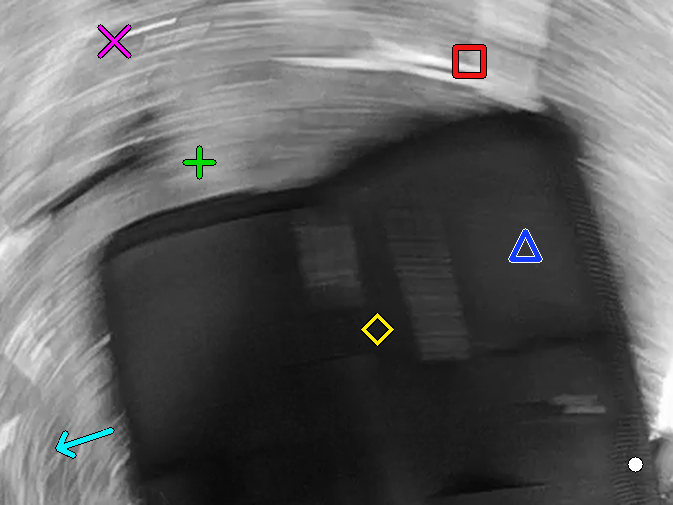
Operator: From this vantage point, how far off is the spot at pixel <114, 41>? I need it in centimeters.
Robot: 26.9 cm
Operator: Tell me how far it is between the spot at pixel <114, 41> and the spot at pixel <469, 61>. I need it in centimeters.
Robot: 18.6 cm
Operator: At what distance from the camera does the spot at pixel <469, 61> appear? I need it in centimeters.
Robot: 19.6 cm
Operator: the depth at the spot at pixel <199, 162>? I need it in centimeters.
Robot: 24.4 cm
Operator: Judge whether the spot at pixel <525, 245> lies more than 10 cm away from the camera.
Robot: Yes
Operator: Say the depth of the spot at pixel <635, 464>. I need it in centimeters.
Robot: 15.8 cm
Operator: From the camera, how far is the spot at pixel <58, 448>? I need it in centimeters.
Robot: 28.7 cm
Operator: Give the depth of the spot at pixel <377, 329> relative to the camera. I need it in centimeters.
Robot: 19.8 cm
